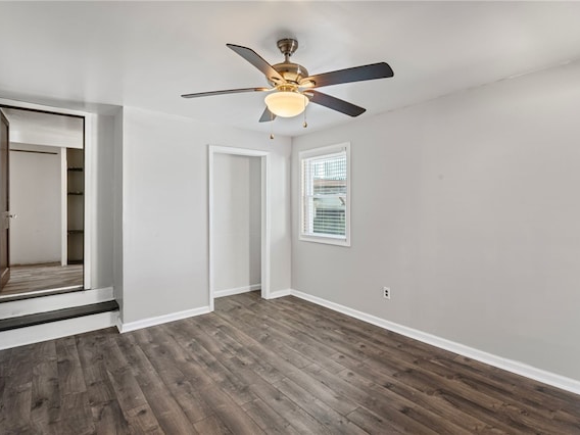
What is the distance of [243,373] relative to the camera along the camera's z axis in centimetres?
265

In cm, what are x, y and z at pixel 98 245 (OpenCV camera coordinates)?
(-236, 35, 378)

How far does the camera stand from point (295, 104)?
2035 mm

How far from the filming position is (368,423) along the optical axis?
2.05 m

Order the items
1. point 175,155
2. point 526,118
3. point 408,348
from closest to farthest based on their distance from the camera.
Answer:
point 526,118 → point 408,348 → point 175,155

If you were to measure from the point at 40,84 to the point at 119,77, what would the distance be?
2.68ft

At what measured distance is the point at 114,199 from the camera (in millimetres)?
3789

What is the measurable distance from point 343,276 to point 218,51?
9.93 ft

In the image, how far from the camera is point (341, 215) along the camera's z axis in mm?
4294

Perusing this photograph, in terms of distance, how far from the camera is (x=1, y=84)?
9.04 feet

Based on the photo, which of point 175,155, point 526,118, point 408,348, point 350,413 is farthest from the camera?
point 175,155

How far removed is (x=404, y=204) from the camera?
11.4 feet

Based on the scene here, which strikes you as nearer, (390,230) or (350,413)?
(350,413)

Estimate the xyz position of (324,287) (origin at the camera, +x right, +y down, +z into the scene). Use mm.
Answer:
(482, 994, 4448)

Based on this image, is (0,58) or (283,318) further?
(283,318)

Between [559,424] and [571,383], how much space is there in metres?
0.54

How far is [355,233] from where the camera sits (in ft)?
13.1

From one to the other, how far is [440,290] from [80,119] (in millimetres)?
4470

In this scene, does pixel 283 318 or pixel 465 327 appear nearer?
pixel 465 327

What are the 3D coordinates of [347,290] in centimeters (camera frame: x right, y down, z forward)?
(75, 96, 410)

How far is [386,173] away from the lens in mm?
3647

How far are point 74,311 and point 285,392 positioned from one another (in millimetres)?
2611

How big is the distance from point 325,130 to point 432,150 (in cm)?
159
